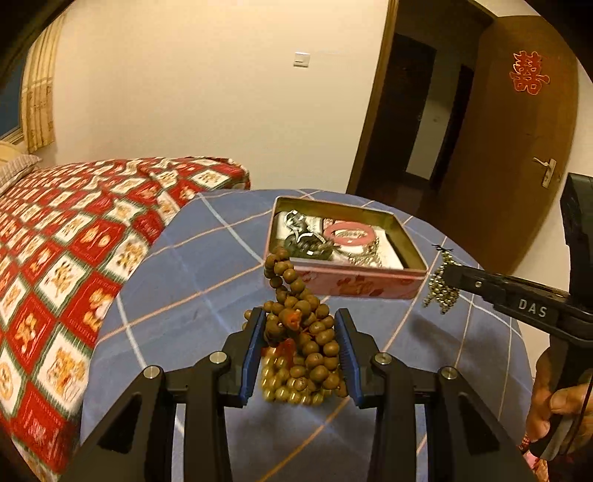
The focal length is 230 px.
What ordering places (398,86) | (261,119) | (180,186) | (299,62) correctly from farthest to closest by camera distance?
(398,86) > (261,119) > (299,62) > (180,186)

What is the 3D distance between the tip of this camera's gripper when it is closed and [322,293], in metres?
0.13

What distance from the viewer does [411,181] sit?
114.74 inches

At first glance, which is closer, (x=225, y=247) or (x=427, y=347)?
(x=427, y=347)

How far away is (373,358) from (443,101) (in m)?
3.51

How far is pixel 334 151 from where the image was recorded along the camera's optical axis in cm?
132.5

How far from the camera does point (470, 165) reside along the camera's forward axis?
116.4 centimetres

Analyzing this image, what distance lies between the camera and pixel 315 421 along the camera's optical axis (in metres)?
0.15

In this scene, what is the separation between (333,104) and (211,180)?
1.06 metres

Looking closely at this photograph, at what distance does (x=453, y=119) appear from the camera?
219.9 centimetres

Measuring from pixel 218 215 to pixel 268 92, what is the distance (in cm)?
119.2

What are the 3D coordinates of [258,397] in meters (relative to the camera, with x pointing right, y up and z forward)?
(-0.033, -0.116, 0.159)

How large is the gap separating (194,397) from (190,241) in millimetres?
263

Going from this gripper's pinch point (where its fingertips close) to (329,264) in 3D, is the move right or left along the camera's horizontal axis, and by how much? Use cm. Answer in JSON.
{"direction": "right", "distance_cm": 3.2}

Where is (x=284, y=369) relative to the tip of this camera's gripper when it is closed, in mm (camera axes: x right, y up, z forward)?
(-11, -57, 37)

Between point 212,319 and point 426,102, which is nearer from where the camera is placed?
point 212,319

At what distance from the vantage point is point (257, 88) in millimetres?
1086

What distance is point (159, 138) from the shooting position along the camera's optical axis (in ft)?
4.14

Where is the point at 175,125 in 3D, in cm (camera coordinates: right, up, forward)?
(-84.3, 89.1, 121.6)

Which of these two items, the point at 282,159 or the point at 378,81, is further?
the point at 282,159

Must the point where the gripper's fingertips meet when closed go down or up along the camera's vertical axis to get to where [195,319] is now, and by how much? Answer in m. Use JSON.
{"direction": "down", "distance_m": 0.028}

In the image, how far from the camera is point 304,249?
278mm

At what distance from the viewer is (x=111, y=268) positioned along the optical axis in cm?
23.2

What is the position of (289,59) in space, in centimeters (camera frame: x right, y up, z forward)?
(-5.2, 114.4, 96.1)

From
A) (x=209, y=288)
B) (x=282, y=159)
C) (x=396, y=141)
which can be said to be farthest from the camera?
(x=396, y=141)

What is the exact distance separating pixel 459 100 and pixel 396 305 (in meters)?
3.47

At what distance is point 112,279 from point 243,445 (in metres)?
0.25
